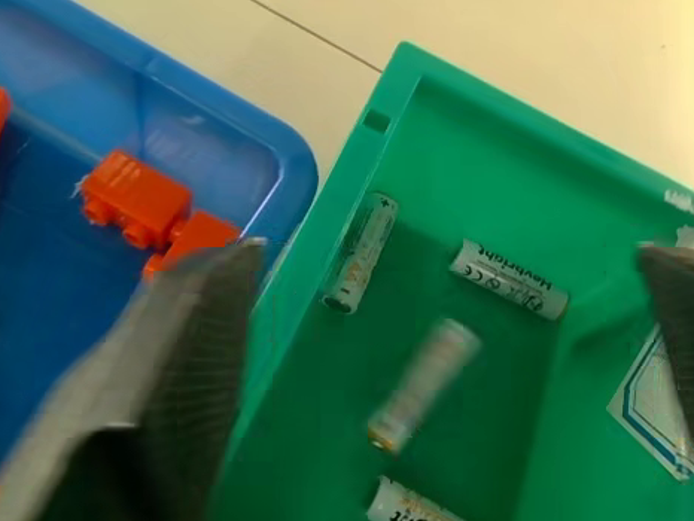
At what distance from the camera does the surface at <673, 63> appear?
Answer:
around 0.340 m
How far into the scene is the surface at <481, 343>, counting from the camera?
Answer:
around 0.235 m
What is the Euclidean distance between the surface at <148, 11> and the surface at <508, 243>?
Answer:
around 0.193 m
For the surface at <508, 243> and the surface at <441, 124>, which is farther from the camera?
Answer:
the surface at <508, 243>
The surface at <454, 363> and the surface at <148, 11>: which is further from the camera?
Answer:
the surface at <148, 11>
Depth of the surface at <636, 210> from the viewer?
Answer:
around 0.185 m
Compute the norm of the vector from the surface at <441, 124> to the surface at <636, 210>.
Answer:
around 0.068 m
